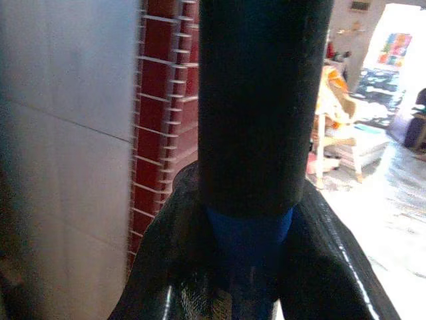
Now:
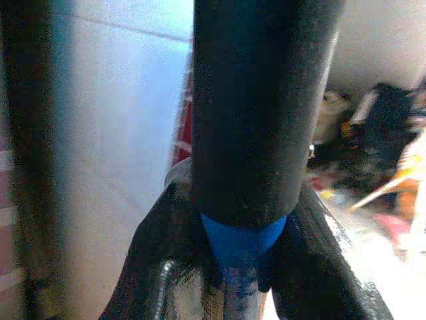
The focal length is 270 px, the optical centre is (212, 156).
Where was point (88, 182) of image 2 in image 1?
[43, 133]
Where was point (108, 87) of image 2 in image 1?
[53, 32]
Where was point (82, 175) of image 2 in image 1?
[33, 129]
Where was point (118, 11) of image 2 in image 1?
out of view
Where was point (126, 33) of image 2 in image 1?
out of view
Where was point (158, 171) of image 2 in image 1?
[125, 94]
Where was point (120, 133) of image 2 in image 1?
[76, 73]
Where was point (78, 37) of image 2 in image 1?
out of view
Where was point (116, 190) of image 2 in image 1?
[81, 128]
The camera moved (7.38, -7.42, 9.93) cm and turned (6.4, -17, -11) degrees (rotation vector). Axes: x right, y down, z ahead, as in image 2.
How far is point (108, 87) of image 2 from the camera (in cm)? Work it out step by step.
Same point in image 1: (53, 32)
Lens distortion: small
Corrected for the turn = (53, 32) rotated by (-6.4, 17, 11) degrees = (170, 61)
Shift in x = 170 - 108 = 62 px
Pixels from centre = 170 - 212 = -42 px
Depth = (focal length * move right - pixels from centre * move ahead) / shift = (270 * 7.38 - (-42) * 9.93) / 62 = (1992.6 - (-417.06)) / 62 = 2409.66 / 62 = 38.9 cm
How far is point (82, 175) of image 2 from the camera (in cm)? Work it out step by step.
Same point in image 1: (33, 129)
Lens distortion: small
Corrected for the turn = (33, 129) rotated by (-6.4, 17, 11) degrees = (137, 139)
Shift in x = 137 - 82 = 55 px
Pixels from centre = 137 - 212 = -75 px
Depth = (focal length * move right - pixels from centre * move ahead) / shift = (270 * 7.38 - (-75) * 9.93) / 55 = (1992.6 - (-744.75)) / 55 = 2737.35 / 55 = 49.8 cm
